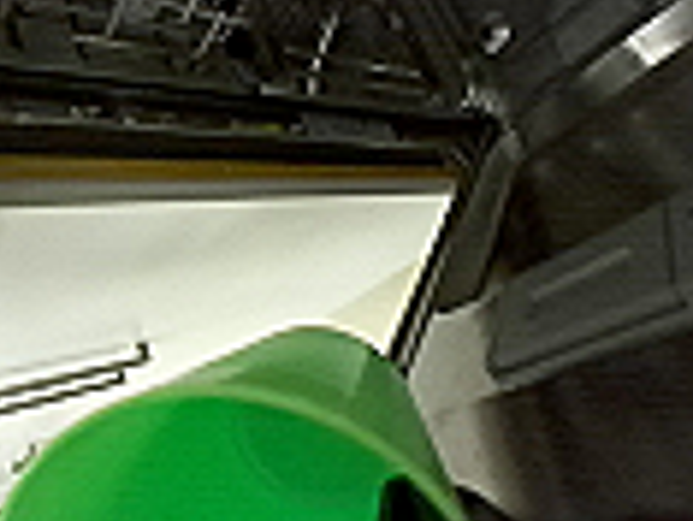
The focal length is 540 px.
closer to camera (the spot at pixel (364,435) vs the spot at pixel (97,145)): spot at pixel (364,435)
the spot at pixel (85,464) distance from lens (metres): 0.115
the spot at pixel (239,476) depth value (metres): 0.165
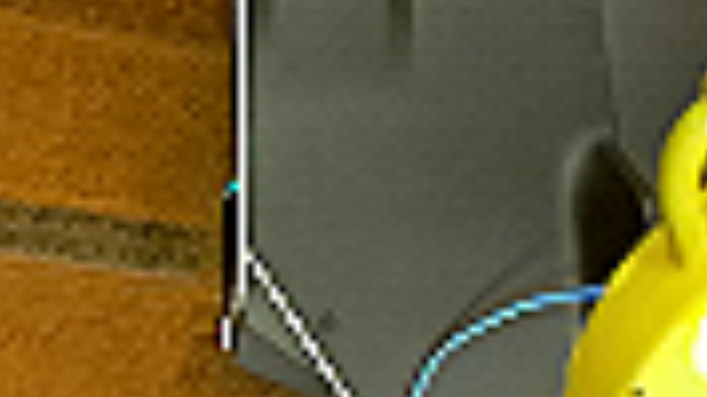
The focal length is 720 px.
closer to camera (the spot at pixel (178,218) vs the spot at pixel (401,131)): spot at pixel (401,131)
the spot at pixel (258,353) distance from lens (metres): 0.398
the spot at pixel (567,170) depth value (metres): 0.434
